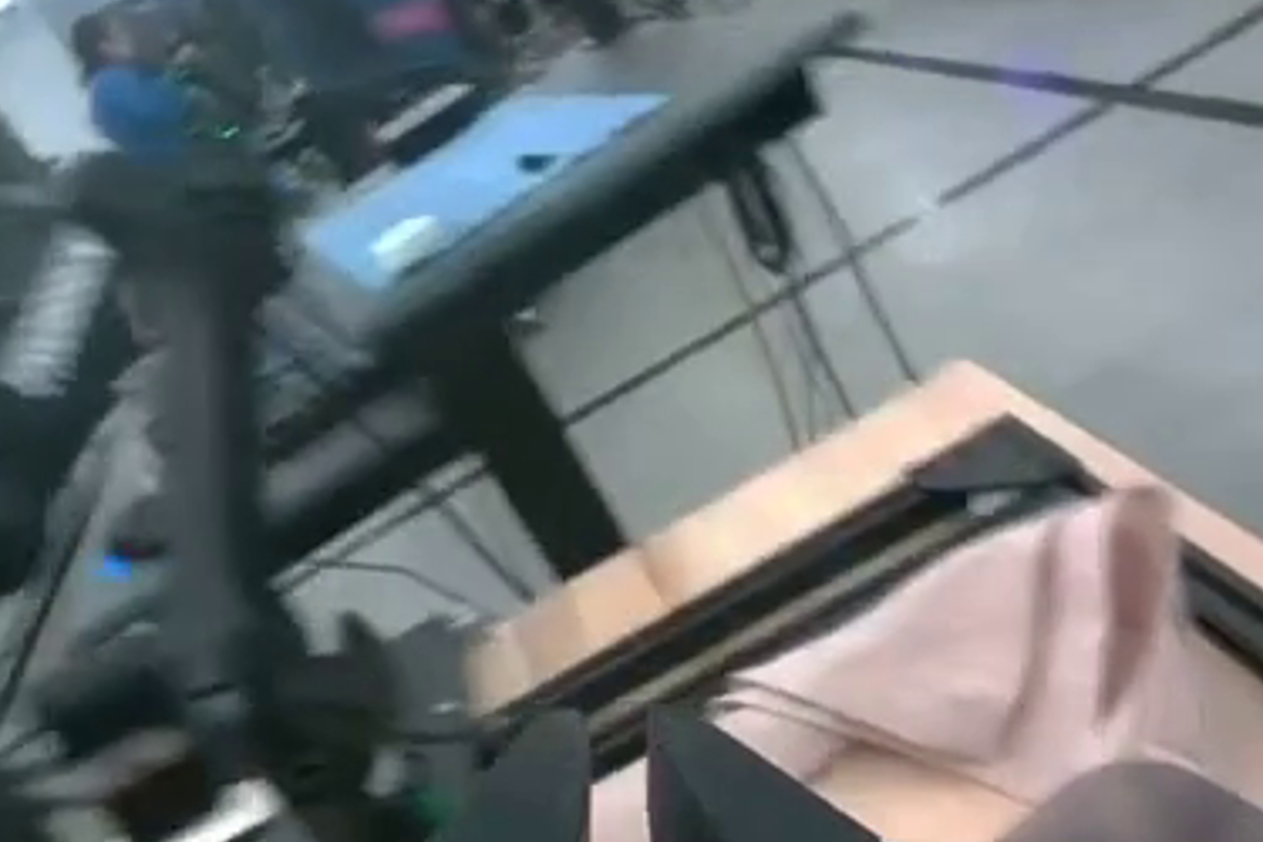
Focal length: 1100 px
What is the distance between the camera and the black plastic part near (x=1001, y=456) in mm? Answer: around 522 millimetres
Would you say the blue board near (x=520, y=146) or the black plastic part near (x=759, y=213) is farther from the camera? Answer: the black plastic part
